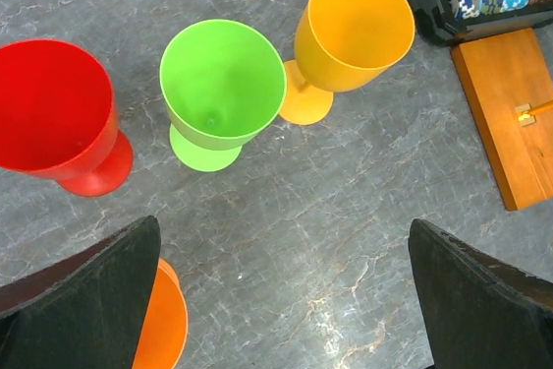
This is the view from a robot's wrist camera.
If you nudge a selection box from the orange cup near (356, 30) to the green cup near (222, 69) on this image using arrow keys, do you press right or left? left
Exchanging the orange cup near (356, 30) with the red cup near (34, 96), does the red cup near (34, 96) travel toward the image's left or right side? right
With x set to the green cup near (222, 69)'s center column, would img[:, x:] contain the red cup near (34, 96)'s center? no
